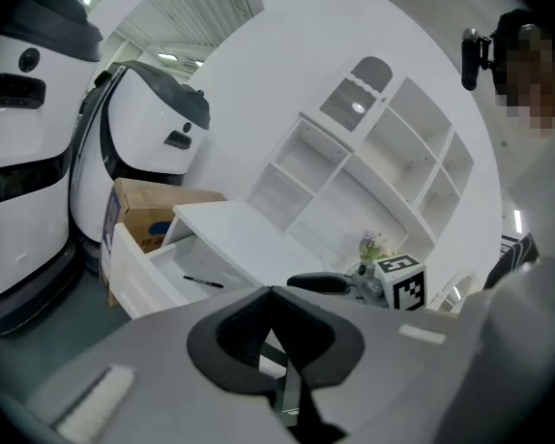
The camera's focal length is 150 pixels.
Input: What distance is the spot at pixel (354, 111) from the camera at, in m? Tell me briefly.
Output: Roughly 0.516 m from the viewpoint.
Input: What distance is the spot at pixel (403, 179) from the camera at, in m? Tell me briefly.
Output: Roughly 0.725 m from the viewpoint.
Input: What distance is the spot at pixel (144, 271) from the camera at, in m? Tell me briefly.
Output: Roughly 0.169 m from the viewpoint.
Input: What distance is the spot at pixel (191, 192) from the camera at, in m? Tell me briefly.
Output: Roughly 0.609 m from the viewpoint.
